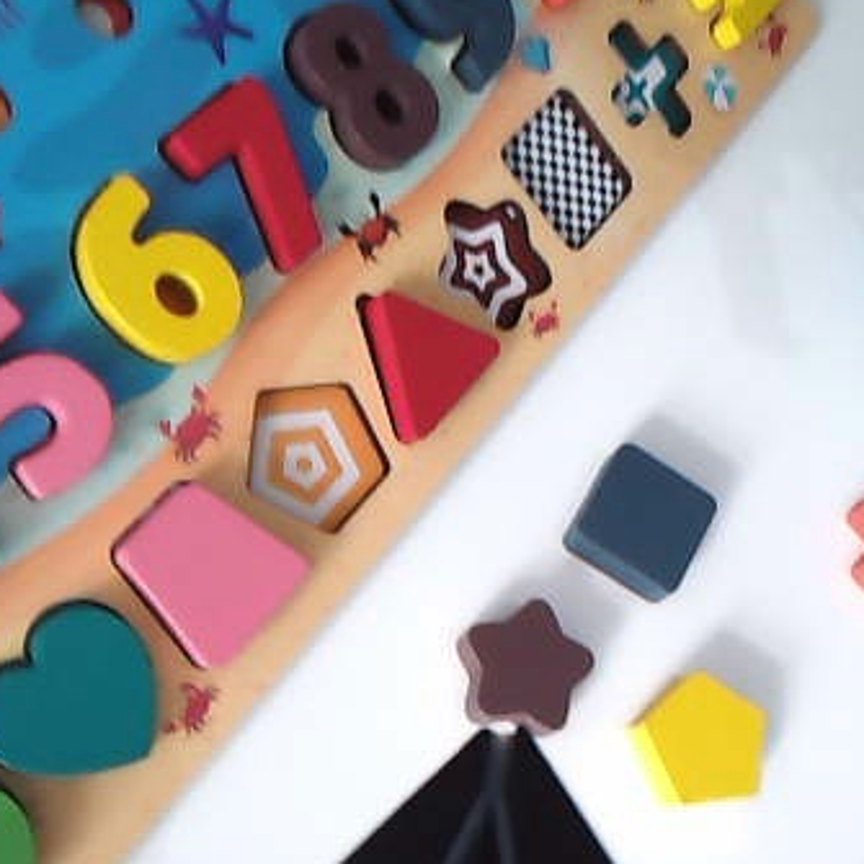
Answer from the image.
**Question:** Suppose the dark navy cube at pixel [640, 522] moved straight down the image without any sideways drift. Would it end up in the right half of the frame?
**Answer:** Yes.

**Question:** After a top-bottom mirror of this image, would the part of the puzzle board at pixel [171, 545] sit in the right or left half?
**Answer:** Left.

